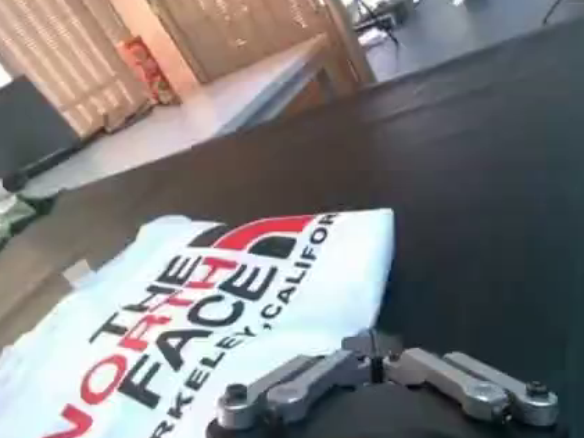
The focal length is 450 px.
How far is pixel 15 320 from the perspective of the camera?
1.719ft

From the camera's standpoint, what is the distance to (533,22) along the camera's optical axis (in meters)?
2.883

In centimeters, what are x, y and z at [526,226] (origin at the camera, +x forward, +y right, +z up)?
(23.1, 12.7, -0.4)

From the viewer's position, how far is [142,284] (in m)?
0.360

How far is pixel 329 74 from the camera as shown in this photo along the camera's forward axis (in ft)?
3.909

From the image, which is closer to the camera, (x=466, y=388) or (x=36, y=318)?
(x=466, y=388)

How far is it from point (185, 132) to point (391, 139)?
24.82 inches

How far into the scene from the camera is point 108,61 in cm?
176.0

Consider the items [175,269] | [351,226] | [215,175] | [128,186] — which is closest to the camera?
[351,226]

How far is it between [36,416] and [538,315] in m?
0.288

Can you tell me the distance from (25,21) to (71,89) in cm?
29.2

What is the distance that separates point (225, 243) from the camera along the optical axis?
1.136 ft

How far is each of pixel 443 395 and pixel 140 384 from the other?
7.26 inches

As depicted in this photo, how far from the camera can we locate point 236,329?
0.853 ft

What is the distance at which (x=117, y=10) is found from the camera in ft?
5.381

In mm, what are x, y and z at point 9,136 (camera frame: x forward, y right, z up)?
(1511, -862, 252)

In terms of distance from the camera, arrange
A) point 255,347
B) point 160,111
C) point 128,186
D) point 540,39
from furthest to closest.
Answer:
point 160,111
point 128,186
point 540,39
point 255,347

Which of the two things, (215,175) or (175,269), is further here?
(215,175)

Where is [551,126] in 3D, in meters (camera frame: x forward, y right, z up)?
(0.295, 0.180, 0.064)

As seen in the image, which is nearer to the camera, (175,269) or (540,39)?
(175,269)

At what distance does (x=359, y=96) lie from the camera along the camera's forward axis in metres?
0.568

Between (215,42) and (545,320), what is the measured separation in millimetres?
1524

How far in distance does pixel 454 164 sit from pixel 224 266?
18.1 centimetres
